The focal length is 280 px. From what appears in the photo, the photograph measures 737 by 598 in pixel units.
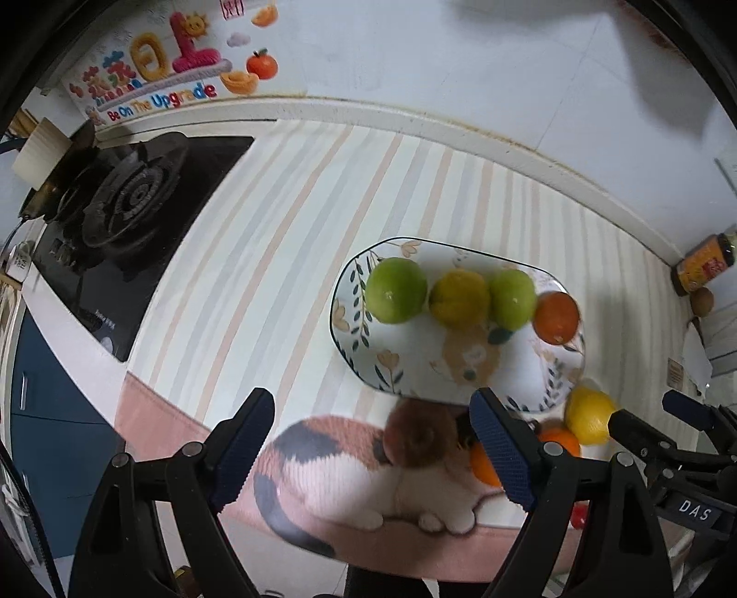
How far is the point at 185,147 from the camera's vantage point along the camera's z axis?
309mm

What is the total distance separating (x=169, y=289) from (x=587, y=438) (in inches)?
20.28

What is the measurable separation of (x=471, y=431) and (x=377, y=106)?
450mm

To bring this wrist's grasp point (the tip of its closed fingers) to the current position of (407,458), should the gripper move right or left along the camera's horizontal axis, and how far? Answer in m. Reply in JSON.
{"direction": "right", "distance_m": 0.029}

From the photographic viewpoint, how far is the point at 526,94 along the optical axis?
0.242m

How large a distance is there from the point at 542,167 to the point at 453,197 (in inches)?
6.59

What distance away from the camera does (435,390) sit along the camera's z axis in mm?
246

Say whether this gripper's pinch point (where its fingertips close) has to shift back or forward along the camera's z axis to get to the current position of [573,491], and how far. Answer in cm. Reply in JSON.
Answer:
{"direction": "back", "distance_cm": 8.2}

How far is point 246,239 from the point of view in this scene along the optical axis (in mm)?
318

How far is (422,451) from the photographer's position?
19.8 centimetres

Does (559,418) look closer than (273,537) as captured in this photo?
No

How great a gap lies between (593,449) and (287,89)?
68.6 centimetres

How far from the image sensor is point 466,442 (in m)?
0.249

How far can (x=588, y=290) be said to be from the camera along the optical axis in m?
0.301

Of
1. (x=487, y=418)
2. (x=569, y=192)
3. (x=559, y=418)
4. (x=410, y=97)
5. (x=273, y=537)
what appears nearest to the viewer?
(x=487, y=418)

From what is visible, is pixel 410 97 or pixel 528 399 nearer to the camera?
pixel 528 399

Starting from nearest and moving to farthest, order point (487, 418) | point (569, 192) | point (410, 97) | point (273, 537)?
point (487, 418) → point (273, 537) → point (410, 97) → point (569, 192)

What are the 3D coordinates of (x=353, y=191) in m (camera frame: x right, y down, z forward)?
(-0.022, -0.156, 0.340)

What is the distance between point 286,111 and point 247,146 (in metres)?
0.094

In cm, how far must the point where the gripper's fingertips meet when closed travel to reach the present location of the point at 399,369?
13.5

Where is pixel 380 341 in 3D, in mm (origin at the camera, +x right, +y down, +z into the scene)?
(10, 27, 273)

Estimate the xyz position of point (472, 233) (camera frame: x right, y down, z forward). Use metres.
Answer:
(0.125, -0.097, 0.322)

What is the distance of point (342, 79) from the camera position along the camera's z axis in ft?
1.026

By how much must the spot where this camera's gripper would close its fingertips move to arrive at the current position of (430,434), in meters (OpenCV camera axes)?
(0.046, 0.059, 0.070)

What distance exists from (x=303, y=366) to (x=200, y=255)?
20.3 centimetres

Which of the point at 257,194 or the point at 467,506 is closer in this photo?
the point at 467,506

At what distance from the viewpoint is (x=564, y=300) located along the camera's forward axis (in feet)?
0.767
